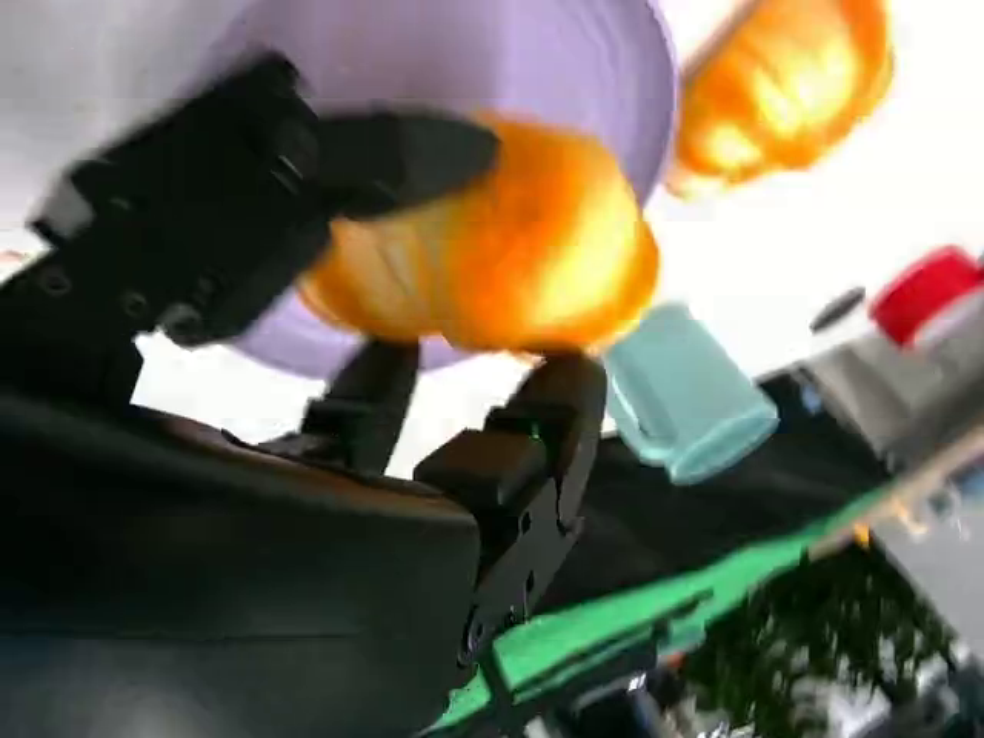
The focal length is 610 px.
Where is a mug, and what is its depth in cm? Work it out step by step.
Position in the image: (684, 408)
Edge pixels: (629, 445), (728, 356)
Size in pixels = sqrt((728 - 629)**2 + (445 - 356)**2) = 133 px
Actual size ~ 8.9 cm
Distance from the camera = focal length * actual size / size in pixels = 610 * 8.9 / 133 = 40.8 cm
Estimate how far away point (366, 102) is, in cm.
20.4
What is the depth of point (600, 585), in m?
0.686
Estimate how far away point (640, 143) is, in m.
0.251
